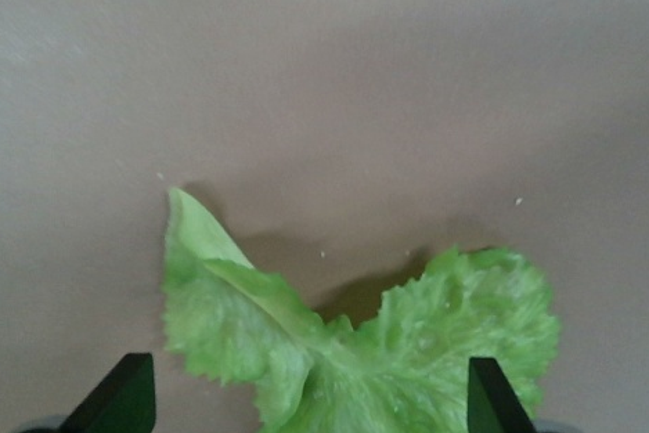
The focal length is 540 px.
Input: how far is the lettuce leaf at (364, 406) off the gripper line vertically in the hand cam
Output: 3.0 cm down
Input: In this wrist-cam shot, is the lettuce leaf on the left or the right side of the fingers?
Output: right
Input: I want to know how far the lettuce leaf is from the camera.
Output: 19.7 cm
